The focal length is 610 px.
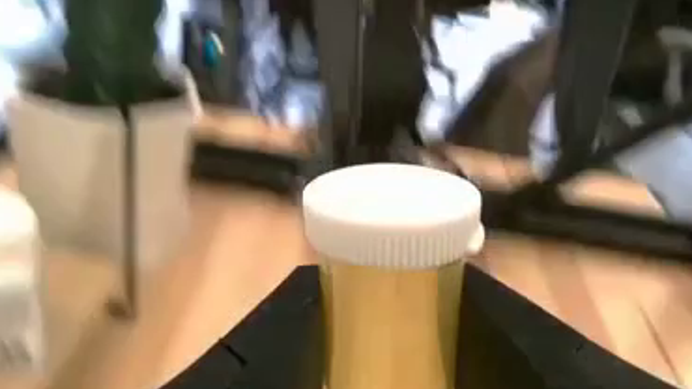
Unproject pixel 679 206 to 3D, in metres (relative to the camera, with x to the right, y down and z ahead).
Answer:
(0.351, 0.013, 0.649)

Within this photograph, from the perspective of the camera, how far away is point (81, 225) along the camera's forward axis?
0.43 metres

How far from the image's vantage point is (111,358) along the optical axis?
397 millimetres

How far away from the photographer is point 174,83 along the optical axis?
1.488ft

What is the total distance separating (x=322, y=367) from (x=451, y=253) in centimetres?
2.8

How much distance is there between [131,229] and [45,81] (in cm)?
12.4

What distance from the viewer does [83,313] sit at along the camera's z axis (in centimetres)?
36.4

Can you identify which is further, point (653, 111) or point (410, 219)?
point (653, 111)

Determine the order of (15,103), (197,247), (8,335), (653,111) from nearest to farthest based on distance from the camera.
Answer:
(8,335)
(15,103)
(197,247)
(653,111)

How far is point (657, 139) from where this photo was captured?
559 millimetres

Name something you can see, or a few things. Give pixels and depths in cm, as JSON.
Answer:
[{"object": "white cap", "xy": [391, 216], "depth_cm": 8.2}]

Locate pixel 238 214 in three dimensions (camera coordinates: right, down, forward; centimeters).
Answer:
(-10.3, 1.9, 57.2)

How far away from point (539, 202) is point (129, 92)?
1.386 feet

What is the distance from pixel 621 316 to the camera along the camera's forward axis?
526 mm

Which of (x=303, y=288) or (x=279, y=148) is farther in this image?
(x=279, y=148)

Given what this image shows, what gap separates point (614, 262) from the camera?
603mm

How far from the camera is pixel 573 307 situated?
0.53 meters

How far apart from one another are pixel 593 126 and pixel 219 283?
389 millimetres
